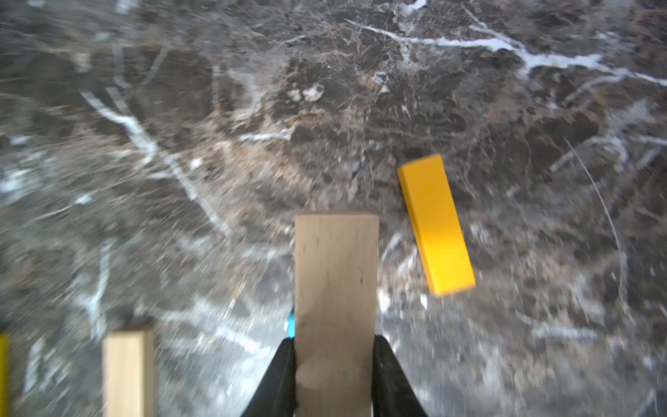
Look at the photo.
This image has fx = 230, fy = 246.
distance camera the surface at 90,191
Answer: 0.196 m.
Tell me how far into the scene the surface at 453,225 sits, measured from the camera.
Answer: 0.169 m.
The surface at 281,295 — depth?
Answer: 0.187 m.
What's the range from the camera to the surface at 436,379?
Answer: 0.181 m.
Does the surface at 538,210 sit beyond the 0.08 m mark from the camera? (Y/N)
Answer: Y.
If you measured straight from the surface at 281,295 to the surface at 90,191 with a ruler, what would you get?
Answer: 0.180 m.
